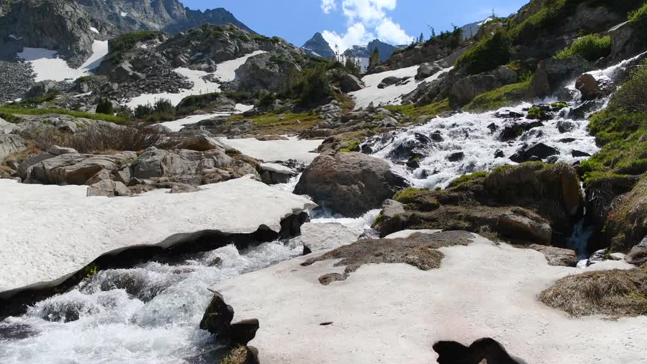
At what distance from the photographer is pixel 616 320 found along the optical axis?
6.06 m

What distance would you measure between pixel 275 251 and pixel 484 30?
249 feet

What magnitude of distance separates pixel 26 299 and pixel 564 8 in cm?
5602

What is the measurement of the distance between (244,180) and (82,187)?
6.36 m

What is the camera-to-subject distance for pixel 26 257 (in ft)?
34.6

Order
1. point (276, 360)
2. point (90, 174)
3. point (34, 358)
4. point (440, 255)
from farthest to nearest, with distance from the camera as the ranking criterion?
point (90, 174) > point (440, 255) > point (34, 358) > point (276, 360)

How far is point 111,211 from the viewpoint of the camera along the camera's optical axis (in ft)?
45.0

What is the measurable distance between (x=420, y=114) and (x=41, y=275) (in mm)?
40325

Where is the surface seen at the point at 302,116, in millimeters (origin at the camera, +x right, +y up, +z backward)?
(-3160, 9646, -63272)

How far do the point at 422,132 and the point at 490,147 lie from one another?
19.9 ft

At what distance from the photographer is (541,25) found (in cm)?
5017

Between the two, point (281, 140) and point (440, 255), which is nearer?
point (440, 255)

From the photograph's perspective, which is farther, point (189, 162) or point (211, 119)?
point (211, 119)

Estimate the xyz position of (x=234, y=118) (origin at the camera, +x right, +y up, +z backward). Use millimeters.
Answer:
(-14696, 10494, -70902)

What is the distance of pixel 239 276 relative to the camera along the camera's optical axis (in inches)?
372

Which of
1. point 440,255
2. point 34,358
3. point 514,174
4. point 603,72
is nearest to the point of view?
point 34,358

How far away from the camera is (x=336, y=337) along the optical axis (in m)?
6.28

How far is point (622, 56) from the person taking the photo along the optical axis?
29.8 m

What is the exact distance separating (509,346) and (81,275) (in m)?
10.1

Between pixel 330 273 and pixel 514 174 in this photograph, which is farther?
pixel 514 174

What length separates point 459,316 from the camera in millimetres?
6659

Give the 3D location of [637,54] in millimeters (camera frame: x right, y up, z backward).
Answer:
(21104, 8553, -28600)

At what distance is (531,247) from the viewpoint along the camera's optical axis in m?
10.4
